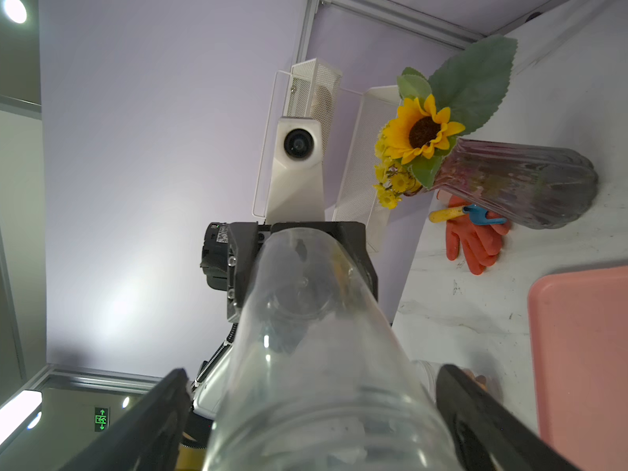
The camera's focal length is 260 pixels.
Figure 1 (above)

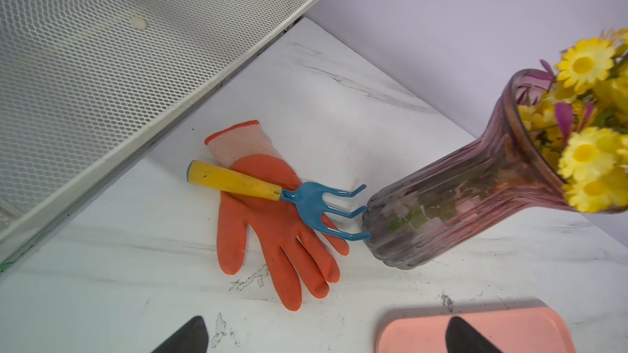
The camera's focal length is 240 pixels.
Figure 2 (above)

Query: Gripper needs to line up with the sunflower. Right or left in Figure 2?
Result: right
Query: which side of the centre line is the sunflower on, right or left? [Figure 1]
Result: right
